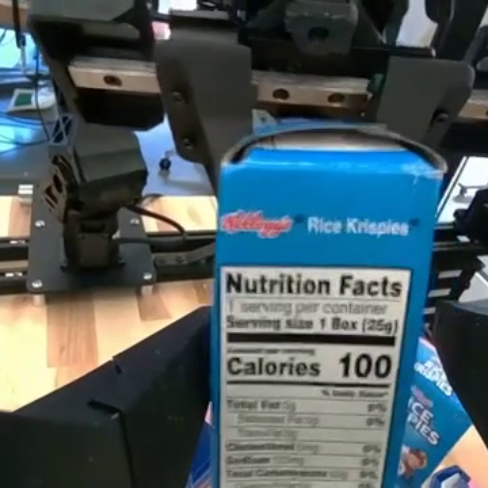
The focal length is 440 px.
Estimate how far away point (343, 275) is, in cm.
7.7
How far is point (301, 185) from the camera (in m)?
0.072
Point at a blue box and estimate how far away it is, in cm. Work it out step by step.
Position in the image: (327, 202)
Edge pixels: (214, 302), (421, 313)
Size in pixels = sqrt((421 - 214)^2 + (313 - 302)^2) = 207 px
Real size: about 3.7 cm
Distance from the camera = focal length * real size / size in pixels = 440 * 3.7 / 207 = 7.9 cm
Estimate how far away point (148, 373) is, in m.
0.070
